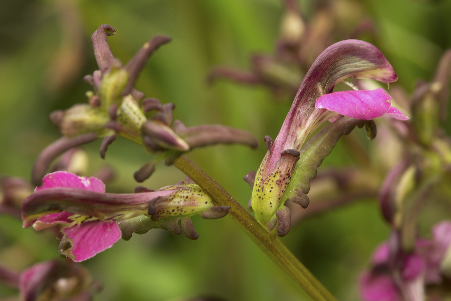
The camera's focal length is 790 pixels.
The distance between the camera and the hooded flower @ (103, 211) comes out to 7 centimetres.
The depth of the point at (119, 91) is 7 centimetres.
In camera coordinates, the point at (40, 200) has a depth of 7 centimetres.
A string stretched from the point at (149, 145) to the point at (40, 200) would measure 1 centimetre.
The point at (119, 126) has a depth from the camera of 7 centimetres.
